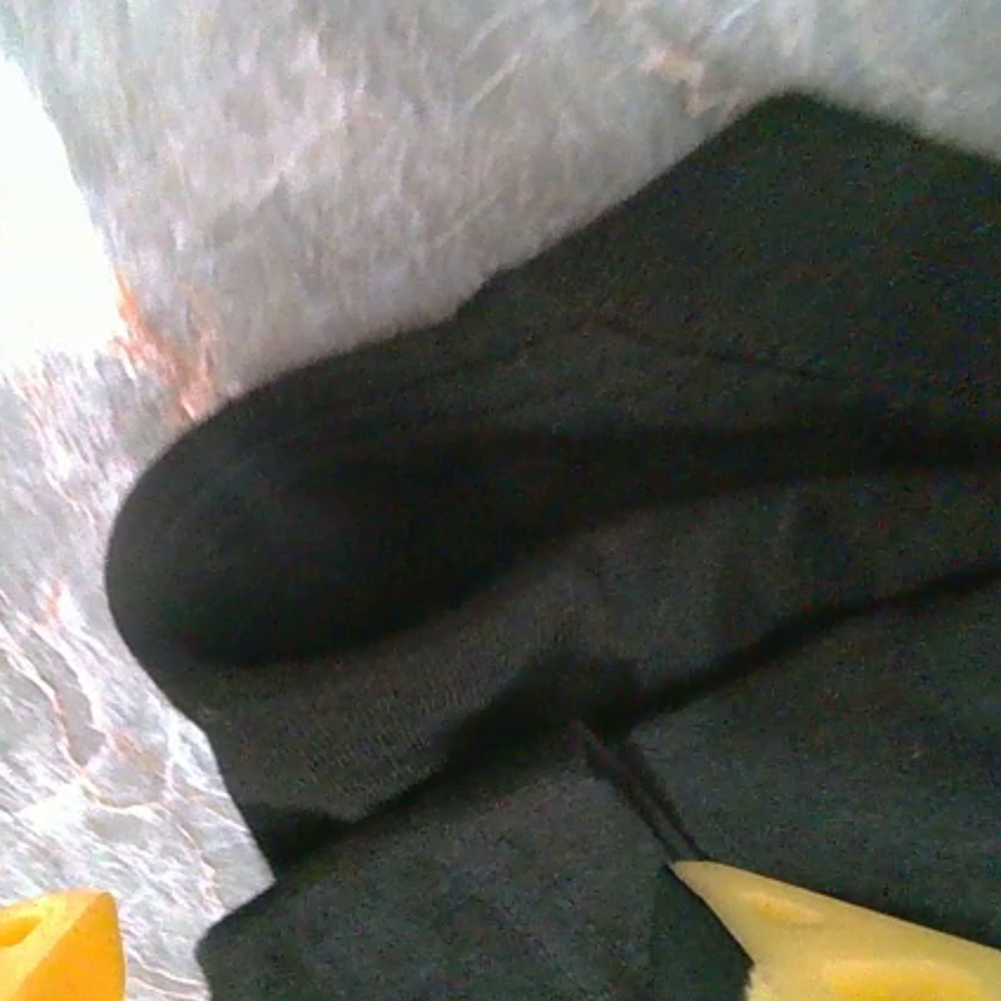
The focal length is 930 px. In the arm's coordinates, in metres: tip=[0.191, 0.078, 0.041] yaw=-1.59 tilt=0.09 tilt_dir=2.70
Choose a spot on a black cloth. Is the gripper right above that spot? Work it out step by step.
Black cloth: at (721, 544)
Where the gripper would land: (388, 784)
Gap right in the picture ≈ 0.035 m
Gap up in the picture ≈ 0.028 m
Picture right, in the arm's axes = (cos(yaw), sin(yaw)) = (cos(-1.59), sin(-1.59)) = (-0.019, -1.000)
Picture up, in the arm's axes = (-sin(yaw), cos(yaw)) = (1.000, -0.019)
Move = gap right × picture right + gap up × picture up = 0.035 × (-0.019, -1.000) + 0.028 × (1.000, -0.019) = (0.027, -0.036) m
Goal = tip + move = (0.191, 0.078) + (0.027, -0.036) = (0.218, 0.042) m
Length of the move = √(0.027² + (-0.036)²) = 0.045 m
Lined up (within 0.02 m)? 0.045 ≥ 0.02, so no
